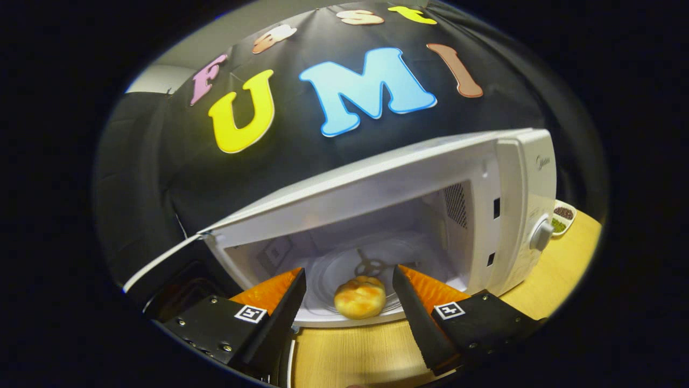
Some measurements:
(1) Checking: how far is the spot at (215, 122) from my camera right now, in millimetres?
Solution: 454 mm.
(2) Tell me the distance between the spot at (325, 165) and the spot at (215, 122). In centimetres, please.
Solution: 49.9 cm.
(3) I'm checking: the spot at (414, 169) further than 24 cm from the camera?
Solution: No.
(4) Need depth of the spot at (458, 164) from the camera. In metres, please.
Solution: 0.102 m.
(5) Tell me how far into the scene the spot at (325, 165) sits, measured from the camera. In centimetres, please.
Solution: 47.6 cm.
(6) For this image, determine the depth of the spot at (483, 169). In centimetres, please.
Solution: 10.5 cm.
